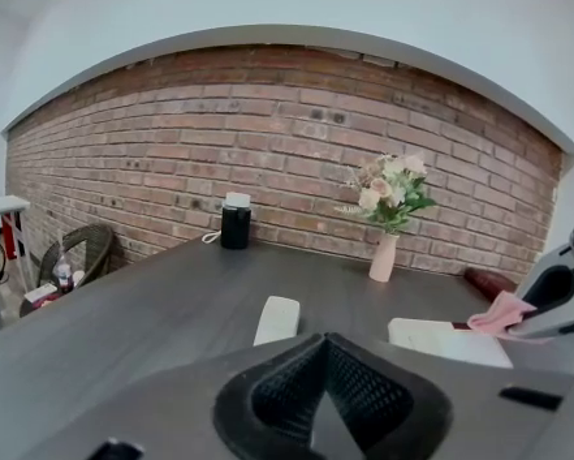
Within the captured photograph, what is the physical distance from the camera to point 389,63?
0.484 metres

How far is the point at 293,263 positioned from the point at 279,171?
0.995 feet

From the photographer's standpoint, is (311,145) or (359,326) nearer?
(359,326)

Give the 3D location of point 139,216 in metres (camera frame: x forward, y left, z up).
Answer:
(0.779, 0.643, 0.058)

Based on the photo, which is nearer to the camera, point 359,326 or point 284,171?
point 359,326

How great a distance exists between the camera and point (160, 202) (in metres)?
0.742

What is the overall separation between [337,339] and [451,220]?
2.294 ft

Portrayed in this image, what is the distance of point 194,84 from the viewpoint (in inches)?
24.92

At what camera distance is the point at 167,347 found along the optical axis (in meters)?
0.208

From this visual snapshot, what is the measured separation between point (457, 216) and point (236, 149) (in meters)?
0.805

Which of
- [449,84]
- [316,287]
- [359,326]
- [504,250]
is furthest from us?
[504,250]

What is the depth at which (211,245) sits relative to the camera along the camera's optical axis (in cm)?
56.9

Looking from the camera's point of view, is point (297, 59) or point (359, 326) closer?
point (359, 326)

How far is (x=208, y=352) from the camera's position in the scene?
21.5cm

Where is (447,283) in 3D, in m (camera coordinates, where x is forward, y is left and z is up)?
(0.487, -0.506, -0.174)

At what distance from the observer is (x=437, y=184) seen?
0.526 m

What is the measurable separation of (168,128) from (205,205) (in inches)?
13.75

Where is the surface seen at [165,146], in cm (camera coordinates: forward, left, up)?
(69.9, 48.0, 32.2)

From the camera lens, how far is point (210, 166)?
2.210 ft

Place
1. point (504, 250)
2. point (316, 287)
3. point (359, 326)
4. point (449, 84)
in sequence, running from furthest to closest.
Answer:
point (504, 250)
point (449, 84)
point (316, 287)
point (359, 326)

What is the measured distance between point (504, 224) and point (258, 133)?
0.984 metres

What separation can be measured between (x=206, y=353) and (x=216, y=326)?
0.171ft

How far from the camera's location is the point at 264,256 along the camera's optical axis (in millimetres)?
553
